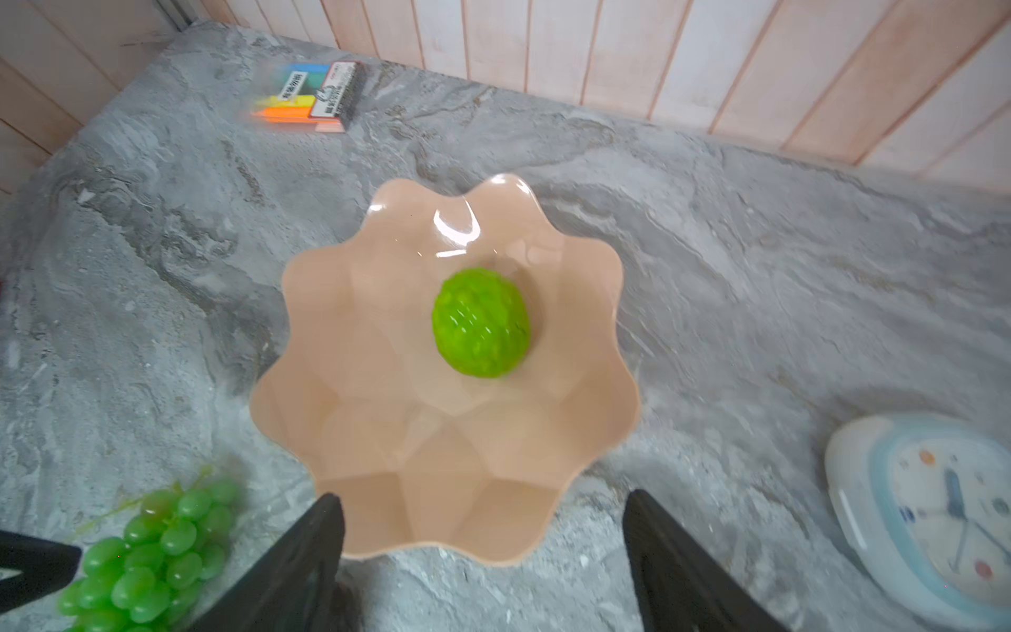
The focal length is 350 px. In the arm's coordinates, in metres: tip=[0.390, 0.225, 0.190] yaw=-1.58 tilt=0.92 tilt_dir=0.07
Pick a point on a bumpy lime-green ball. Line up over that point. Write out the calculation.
Bumpy lime-green ball: at (479, 312)
Going straight down, the gripper lands at: (509, 504)
Error right in the image: about -0.017 m
Error up in the image: about 0.105 m
Image right, in the arm's axes = (cos(yaw), sin(yaw)) = (cos(-1.58), sin(-1.58)) = (-0.009, -1.000)
Image up, in the arm's axes = (-sin(yaw), cos(yaw)) = (1.000, -0.009)
Move = error right * image right + error up * image up = -0.017 * (-0.009, -1.000) + 0.105 * (1.000, -0.009) = (0.105, 0.016) m
Goal = tip + move = (0.390, 0.225) + (0.105, 0.016) = (0.495, 0.241) m
Length of the move = sqrt(0.105^2 + 0.016^2) = 0.106 m
Lined up already (within 0.02 m)? 0.106 >= 0.02, so no
